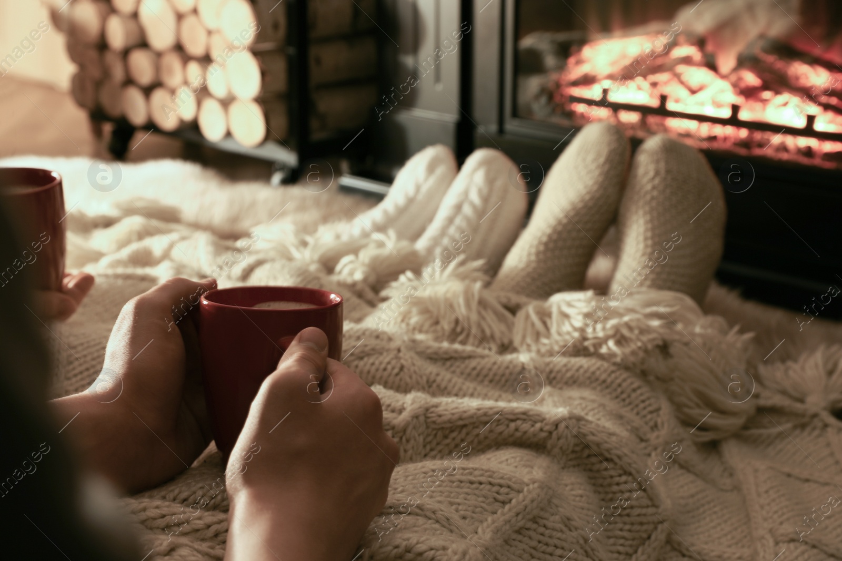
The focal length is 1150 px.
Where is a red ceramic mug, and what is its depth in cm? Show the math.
Location: (254, 345)
Endpoints: (207, 404), (303, 287)
Size in the image = √((303 − 207)² + (404 − 287)²) = 151 px
Actual size ≈ 8.9 cm
Depth = focal length × actual size ÷ size in the image = 1150 × 8.9 ÷ 151 = 67.8 cm
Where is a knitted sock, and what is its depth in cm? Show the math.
Location: (569, 215)
Endpoints: (525, 294), (617, 128)
Size in the image = √((617 − 525)² + (294 − 128)²) = 190 px
Actual size ≈ 21.1 cm
Depth = focal length × actual size ÷ size in the image = 1150 × 21.1 ÷ 190 = 127.7 cm
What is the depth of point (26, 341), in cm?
44.0
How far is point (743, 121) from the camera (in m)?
1.580
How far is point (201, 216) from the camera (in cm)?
174.3
